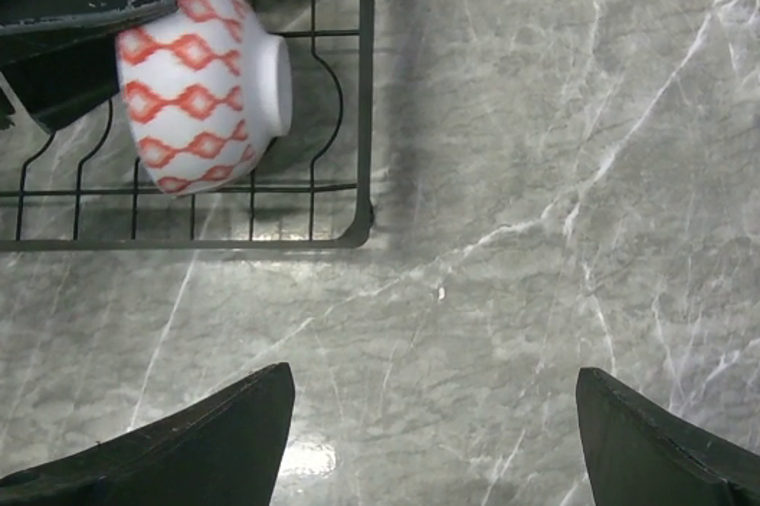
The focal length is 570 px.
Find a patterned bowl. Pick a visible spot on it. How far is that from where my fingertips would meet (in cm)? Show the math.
Where the fingertips would meet: pixel (430, 379), depth ≈ 14.9 cm
Patterned bowl: pixel (205, 75), depth ≈ 24.6 cm
Forward = object depth − fingertip depth = 24.6 − 14.9 = 9.7 cm
Right of the fingertips ≈ -10.3 cm
Down from the fingertips ≈ -12.1 cm
Total distance = √(forward² + right² + down²) = √(9.7² + (-10.3)² + (-12.1)²) = 18.6 cm
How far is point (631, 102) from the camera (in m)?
0.348
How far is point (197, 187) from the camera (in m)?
0.285
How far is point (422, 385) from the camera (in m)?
0.355
